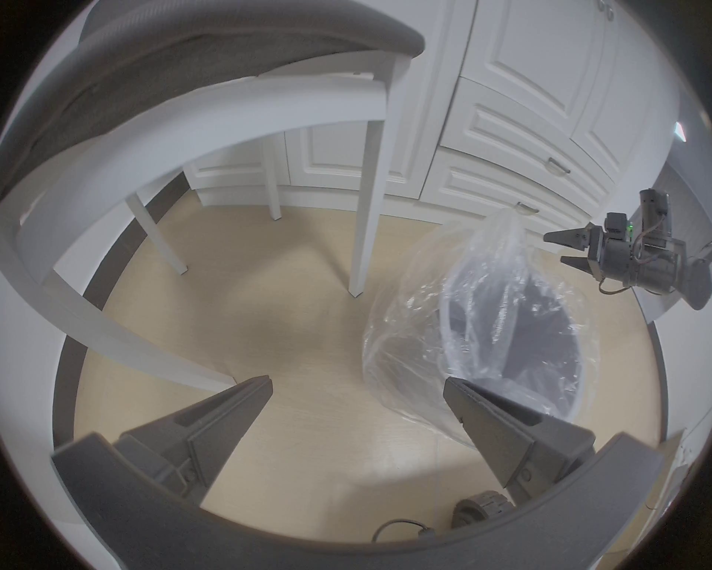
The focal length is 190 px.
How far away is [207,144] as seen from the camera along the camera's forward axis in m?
0.076

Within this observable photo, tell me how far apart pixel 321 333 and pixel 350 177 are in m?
0.433

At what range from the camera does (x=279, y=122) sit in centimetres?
9.9

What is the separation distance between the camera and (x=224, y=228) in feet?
1.755

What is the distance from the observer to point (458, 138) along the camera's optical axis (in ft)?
1.231

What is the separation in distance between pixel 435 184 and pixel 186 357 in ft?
2.560

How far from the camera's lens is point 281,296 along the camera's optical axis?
0.425 metres

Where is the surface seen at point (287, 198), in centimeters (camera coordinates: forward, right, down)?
(58.5, -22.7, -28.9)

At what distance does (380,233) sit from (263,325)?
1.348ft

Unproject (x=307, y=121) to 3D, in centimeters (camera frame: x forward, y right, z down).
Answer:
(11.1, -3.5, -11.9)

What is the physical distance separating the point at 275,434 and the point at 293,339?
18.4cm

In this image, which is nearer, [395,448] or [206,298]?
[395,448]

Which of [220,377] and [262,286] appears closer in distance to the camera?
[220,377]

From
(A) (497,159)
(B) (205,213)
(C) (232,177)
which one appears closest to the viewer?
(A) (497,159)

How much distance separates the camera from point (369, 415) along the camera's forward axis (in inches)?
12.20

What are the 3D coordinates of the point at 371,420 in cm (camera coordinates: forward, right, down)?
(30.5, 2.8, 24.5)

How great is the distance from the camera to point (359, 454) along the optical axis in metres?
0.268

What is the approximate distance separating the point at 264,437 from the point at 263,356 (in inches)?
6.12

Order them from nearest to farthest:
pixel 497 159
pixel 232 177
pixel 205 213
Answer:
pixel 497 159 < pixel 232 177 < pixel 205 213

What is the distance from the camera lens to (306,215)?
59.2cm

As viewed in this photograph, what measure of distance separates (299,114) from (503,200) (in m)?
0.679

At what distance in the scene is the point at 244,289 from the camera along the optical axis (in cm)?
42.4

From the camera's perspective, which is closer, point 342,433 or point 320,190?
point 342,433
